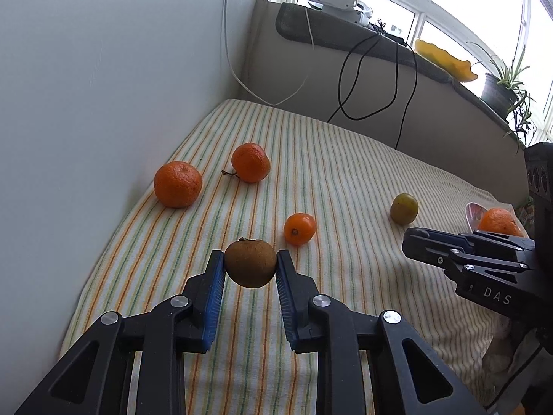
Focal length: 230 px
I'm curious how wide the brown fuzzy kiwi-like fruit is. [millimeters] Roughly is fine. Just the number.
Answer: 25
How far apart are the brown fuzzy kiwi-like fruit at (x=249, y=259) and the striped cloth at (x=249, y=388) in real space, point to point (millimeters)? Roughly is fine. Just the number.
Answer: 73
